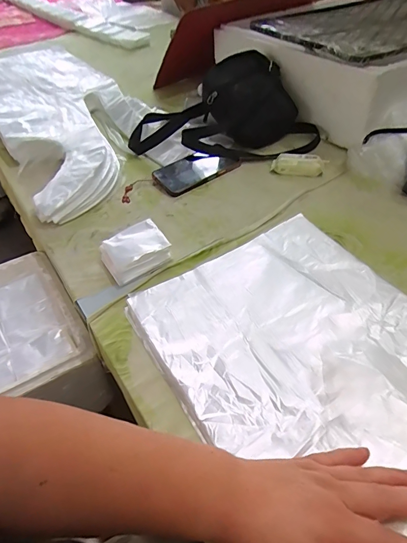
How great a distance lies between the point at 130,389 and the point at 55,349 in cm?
17.8

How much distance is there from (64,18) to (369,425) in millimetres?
1722

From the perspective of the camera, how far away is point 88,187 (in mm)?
658

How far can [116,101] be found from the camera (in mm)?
936

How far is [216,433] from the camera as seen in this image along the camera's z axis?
37.5cm

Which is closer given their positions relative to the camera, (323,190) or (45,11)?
(323,190)

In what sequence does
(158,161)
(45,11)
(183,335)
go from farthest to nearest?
(45,11) > (158,161) > (183,335)

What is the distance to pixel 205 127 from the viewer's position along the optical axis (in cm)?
77.6

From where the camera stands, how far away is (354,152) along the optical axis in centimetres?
65.9

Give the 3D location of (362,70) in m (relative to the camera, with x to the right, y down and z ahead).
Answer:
(0.271, -0.342, 0.641)

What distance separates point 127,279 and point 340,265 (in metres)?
0.30

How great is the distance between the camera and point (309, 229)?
57.1 centimetres

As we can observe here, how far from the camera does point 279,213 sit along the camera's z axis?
0.62 metres

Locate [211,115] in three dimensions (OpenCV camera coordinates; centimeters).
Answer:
(1.7, -32.3, 78.2)

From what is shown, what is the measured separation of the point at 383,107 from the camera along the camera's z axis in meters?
0.68

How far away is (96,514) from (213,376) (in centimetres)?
18.0

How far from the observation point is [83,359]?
523mm

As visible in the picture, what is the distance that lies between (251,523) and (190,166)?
601 mm

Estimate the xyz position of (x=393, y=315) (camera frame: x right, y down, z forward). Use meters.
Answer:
(0.233, 0.054, 0.460)

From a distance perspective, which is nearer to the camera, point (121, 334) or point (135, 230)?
point (121, 334)

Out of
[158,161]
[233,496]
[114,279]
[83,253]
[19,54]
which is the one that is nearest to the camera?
[233,496]

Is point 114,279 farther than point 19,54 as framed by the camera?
No

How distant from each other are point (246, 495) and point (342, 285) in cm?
30.3
